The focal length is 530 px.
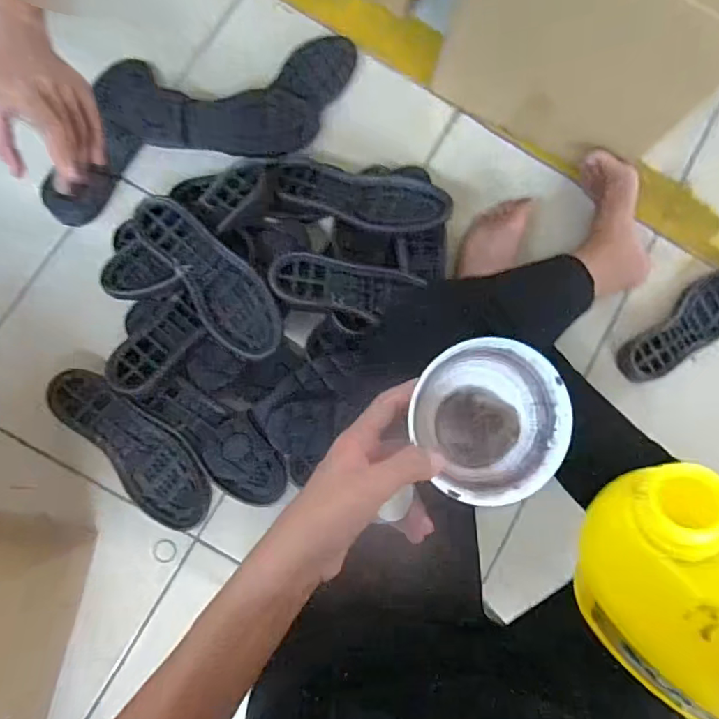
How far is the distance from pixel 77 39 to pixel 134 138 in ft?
0.456

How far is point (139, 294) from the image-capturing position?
77.4cm

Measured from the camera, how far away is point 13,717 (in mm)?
587

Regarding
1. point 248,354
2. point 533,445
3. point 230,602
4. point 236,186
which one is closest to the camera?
point 230,602

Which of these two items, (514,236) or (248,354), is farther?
(514,236)

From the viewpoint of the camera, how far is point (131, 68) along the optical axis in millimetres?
823

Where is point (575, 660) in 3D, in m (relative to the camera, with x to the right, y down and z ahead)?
(0.194, 0.270, 0.458)

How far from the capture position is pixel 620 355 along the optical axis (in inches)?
33.69

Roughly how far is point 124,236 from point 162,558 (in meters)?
0.463

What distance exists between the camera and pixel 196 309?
730 millimetres

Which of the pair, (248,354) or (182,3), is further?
(182,3)

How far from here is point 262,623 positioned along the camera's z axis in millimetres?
321

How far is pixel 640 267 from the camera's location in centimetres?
86.3

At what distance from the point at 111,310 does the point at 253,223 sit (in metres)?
0.252

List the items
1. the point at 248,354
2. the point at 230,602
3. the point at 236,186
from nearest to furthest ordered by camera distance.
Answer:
the point at 230,602 < the point at 248,354 < the point at 236,186

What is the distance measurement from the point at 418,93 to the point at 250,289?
1.405 feet

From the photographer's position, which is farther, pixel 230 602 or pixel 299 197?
pixel 299 197

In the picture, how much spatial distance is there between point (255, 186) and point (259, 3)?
0.351 m

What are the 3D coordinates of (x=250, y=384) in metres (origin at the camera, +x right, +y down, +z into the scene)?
(-0.154, 0.038, 0.772)

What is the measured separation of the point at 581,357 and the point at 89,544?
79.2 centimetres

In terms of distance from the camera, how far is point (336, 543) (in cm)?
32.6

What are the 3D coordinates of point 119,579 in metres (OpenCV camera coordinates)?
(-0.330, 0.305, 0.748)

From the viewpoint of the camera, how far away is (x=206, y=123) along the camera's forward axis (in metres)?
0.825
